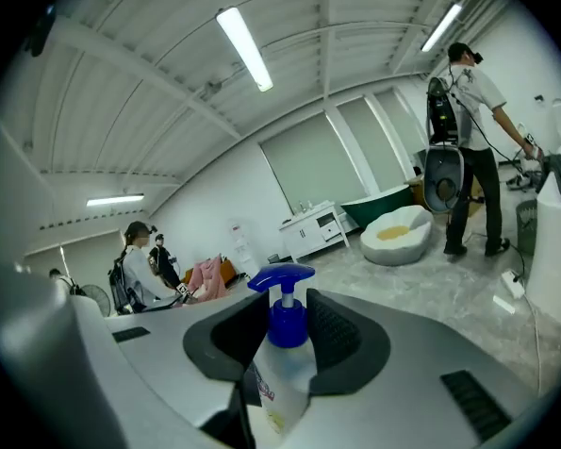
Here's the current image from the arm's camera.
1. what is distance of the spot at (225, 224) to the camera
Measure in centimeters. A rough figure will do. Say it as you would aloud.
Three hundred fourteen centimetres.
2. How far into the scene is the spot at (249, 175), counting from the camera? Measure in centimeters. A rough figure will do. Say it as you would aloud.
Two hundred eighty-eight centimetres.
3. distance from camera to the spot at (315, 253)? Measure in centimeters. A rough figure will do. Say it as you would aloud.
Two hundred sixty-four centimetres.
